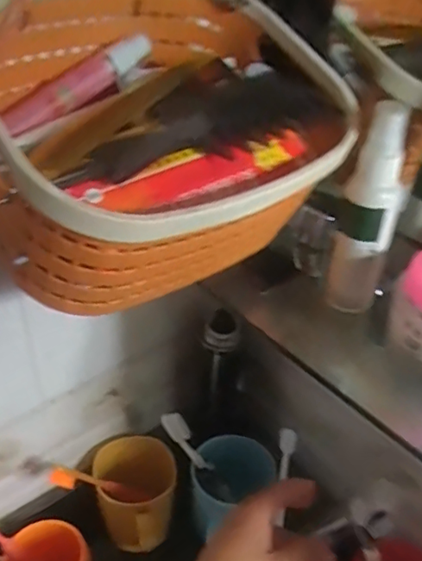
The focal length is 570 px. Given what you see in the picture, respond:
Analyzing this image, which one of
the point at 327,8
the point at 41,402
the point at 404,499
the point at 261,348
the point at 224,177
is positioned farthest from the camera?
the point at 261,348

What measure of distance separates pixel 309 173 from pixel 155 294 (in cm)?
10.7

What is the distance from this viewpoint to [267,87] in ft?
1.165

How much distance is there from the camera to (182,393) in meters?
0.638

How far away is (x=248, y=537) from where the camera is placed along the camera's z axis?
396 millimetres

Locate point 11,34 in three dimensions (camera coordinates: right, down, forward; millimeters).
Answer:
(-109, -134, 319)

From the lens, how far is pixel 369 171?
0.328 m

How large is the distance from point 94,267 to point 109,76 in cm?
15.3

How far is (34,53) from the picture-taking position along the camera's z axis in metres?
0.351

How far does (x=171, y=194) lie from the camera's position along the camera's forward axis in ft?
0.953

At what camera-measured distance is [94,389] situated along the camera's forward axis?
0.548m

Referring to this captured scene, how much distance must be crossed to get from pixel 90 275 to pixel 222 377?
1.089 ft

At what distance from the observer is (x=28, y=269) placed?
0.961 ft

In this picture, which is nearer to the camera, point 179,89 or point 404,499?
point 179,89

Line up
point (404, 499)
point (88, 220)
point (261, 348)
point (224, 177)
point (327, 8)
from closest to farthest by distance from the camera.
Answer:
point (88, 220)
point (224, 177)
point (327, 8)
point (404, 499)
point (261, 348)

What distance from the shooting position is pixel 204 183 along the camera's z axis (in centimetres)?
29.9

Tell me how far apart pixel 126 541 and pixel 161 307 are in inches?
9.45

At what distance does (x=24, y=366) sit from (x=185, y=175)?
260 millimetres

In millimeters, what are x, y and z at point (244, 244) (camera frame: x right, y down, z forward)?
(20, -21, 345)

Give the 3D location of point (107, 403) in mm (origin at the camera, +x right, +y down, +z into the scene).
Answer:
(-106, 126, 573)

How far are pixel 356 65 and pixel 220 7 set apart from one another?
0.104 meters

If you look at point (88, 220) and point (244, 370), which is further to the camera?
point (244, 370)
